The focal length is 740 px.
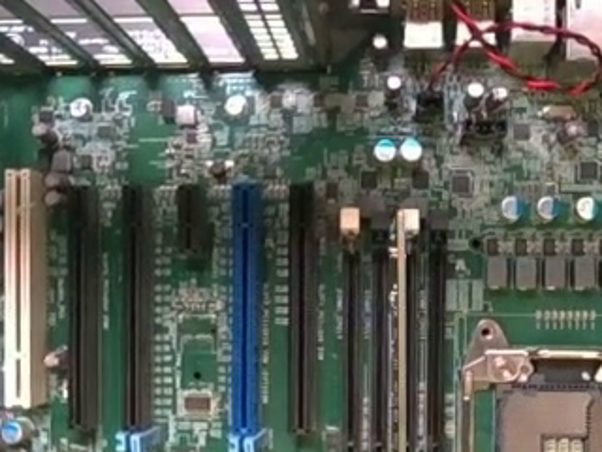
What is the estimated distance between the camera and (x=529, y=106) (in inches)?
10.72

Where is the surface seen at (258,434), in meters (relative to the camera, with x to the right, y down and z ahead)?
(-0.015, 0.076, 0.265)

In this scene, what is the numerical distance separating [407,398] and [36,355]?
13.7cm

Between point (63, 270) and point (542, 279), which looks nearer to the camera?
point (542, 279)

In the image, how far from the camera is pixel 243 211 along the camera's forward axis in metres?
0.271

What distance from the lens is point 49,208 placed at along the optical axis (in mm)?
284

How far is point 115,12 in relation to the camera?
9.30 inches

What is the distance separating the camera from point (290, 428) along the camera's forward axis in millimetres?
262

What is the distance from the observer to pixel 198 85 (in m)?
0.287

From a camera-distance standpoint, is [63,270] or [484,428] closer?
[484,428]

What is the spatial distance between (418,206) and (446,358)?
0.057m

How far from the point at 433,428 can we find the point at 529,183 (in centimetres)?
9.6

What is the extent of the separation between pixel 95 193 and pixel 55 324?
2.04 inches

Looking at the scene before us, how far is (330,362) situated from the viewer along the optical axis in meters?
0.271

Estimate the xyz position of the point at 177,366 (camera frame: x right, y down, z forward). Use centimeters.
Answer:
(-4.6, 5.3, 27.7)

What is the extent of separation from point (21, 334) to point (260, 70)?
0.425ft

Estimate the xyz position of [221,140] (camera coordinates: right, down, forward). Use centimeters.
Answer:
(-2.9, -3.1, 28.4)

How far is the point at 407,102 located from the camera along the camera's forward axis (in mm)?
277

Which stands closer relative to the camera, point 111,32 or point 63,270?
point 111,32

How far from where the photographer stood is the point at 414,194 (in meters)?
0.271
